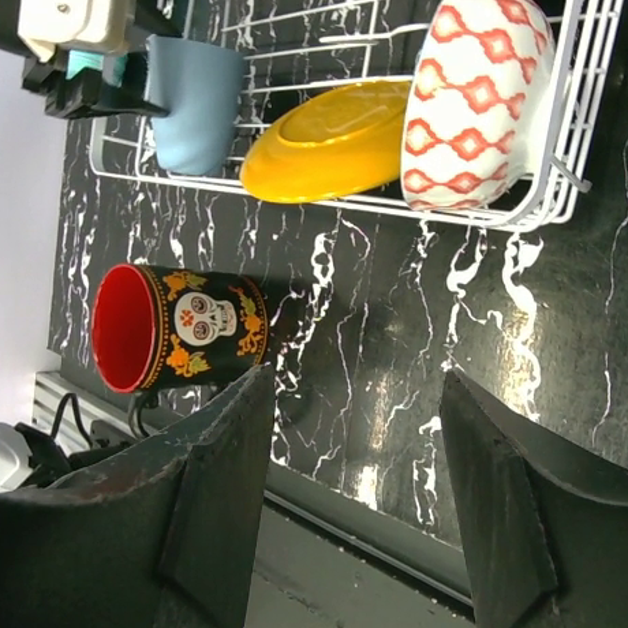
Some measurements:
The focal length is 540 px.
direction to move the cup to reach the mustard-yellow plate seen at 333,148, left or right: right
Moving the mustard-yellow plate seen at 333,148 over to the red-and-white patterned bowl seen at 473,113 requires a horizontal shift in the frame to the right.
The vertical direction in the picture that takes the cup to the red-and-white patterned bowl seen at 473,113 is up.
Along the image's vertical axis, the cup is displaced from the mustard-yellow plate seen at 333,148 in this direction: down.
